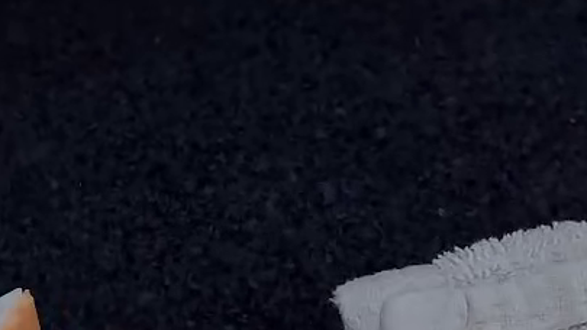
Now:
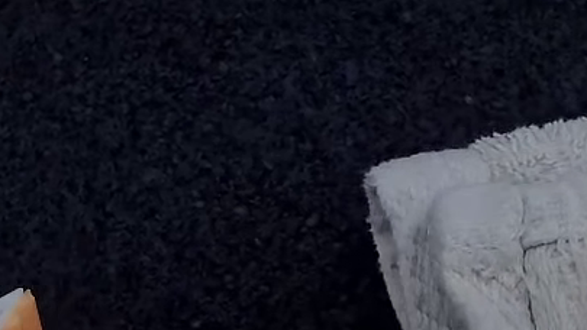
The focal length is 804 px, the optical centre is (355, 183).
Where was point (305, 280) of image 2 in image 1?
out of view
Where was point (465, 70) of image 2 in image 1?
[438, 182]
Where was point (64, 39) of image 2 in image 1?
[58, 166]
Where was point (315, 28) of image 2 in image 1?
[293, 149]
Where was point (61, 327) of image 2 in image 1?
out of view
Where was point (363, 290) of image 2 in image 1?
out of view
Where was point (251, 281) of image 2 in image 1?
out of view
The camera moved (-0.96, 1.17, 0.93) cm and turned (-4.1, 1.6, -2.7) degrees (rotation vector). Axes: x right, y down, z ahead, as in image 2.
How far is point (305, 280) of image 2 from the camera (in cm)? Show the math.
Same point in image 1: out of view, so can't triangulate
Depth ≈ 14.9 cm
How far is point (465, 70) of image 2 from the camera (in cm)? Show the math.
Same point in image 1: (438, 182)
Lens distortion: small
Corrected for the turn = (438, 182) rotated by (4.1, -1.6, 2.7) degrees = (417, 128)
Parallax in y = 128 - 70 = 58 px
Pixels from centre = 128 - 183 = -55 px
Depth = (focal length * move down - pixels from centre * move ahead) / parallax = (804 * 1.17 - (-55) * 0.93) / 58 = (940.68 - (-51.15)) / 58 = 991.83 / 58 = 17.1 cm
